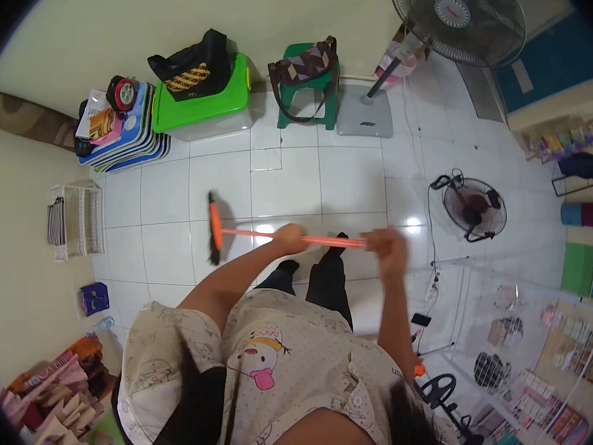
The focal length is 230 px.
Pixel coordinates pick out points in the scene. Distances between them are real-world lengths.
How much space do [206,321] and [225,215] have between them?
1091 millimetres

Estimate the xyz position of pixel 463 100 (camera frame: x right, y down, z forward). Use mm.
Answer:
(1322, -998, 1264)

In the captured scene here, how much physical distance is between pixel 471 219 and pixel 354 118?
93.3cm

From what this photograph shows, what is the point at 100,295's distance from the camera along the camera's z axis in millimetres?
1206

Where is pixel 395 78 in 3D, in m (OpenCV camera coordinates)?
(0.650, -0.969, 1.192)

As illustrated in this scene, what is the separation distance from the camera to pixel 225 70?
2.834 feet

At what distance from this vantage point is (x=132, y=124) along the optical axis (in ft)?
2.92

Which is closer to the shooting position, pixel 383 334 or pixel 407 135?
pixel 383 334

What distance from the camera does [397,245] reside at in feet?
1.22

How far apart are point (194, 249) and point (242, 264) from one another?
947 mm

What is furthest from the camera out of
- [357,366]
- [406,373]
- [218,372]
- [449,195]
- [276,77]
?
[449,195]

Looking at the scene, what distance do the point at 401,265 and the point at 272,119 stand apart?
3.838 feet

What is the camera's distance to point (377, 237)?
1.287 ft

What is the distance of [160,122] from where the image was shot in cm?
93.9

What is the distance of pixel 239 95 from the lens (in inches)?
36.82

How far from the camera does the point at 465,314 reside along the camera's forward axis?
1.25m

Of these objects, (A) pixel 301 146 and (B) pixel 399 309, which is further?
(A) pixel 301 146

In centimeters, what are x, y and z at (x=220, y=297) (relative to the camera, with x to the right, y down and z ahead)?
(-13.2, 12.8, 36.6)

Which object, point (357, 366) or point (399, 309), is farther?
point (399, 309)

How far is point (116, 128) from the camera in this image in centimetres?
84.2

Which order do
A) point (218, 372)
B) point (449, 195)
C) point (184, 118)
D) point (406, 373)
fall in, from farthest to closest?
point (449, 195)
point (184, 118)
point (406, 373)
point (218, 372)

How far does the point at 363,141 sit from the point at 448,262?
3.193 feet

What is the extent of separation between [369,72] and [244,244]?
1.29 metres
